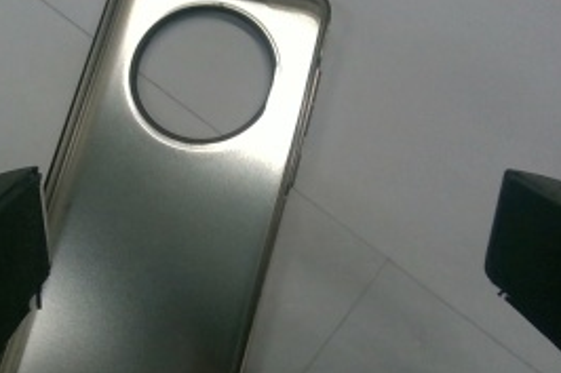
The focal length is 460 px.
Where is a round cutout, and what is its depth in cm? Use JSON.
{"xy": [203, 62], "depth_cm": 16.9}
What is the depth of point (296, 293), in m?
0.149
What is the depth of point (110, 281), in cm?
15.5
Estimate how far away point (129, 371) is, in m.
0.148
